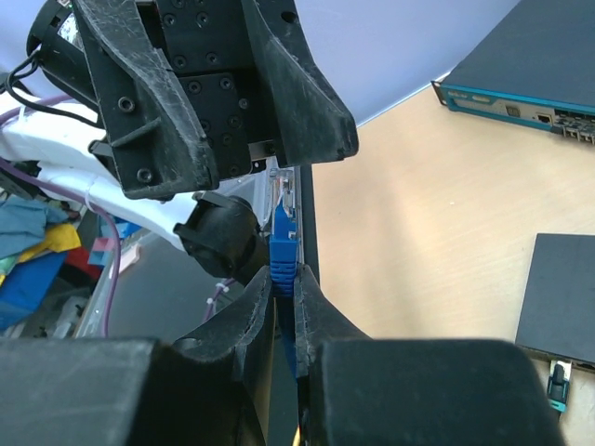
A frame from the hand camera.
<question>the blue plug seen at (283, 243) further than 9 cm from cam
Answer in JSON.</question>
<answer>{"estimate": true}</answer>
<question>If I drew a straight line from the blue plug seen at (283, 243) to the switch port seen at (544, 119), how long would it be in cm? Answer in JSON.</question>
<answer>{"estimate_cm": 37.4}</answer>
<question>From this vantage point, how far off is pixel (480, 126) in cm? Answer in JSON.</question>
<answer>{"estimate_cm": 43.9}</answer>
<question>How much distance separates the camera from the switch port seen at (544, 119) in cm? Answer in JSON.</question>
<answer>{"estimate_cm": 36.9}</answer>
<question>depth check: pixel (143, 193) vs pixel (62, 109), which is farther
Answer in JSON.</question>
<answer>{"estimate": "pixel (62, 109)"}</answer>
